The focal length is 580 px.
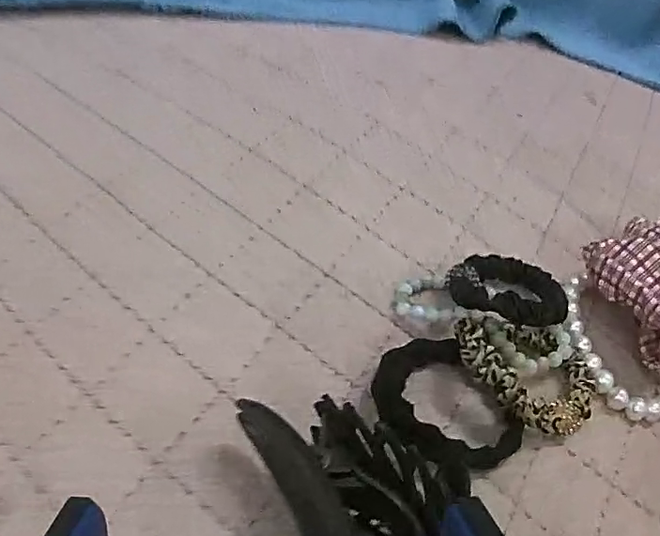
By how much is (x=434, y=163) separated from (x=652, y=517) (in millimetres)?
195

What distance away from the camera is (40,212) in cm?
22.8

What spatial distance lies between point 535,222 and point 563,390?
0.314 ft

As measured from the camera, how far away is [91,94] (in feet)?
0.961

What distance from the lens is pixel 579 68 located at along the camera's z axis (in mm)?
420

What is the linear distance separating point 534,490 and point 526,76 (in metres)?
0.305

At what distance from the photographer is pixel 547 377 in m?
0.213

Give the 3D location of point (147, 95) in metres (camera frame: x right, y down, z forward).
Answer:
(-0.097, -0.098, 0.297)

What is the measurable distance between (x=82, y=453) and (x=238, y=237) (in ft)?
0.356

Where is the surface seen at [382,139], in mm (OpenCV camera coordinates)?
(28, -68, 297)

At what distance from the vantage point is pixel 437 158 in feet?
0.968

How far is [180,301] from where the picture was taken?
0.208 metres

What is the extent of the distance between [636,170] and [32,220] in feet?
1.125

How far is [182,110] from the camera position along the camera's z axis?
0.290 metres

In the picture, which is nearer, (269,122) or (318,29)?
(269,122)

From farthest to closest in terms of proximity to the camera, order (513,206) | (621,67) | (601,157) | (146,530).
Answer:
1. (621,67)
2. (601,157)
3. (513,206)
4. (146,530)

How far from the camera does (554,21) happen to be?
45.6 centimetres

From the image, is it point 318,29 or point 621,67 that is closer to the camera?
point 318,29

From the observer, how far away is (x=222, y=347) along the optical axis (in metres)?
0.198

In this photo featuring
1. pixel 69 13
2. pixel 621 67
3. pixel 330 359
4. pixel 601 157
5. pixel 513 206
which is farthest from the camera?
pixel 621 67

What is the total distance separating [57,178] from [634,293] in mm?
256

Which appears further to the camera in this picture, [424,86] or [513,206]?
[424,86]

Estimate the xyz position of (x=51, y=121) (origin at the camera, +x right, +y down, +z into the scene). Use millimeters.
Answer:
(-144, -82, 272)
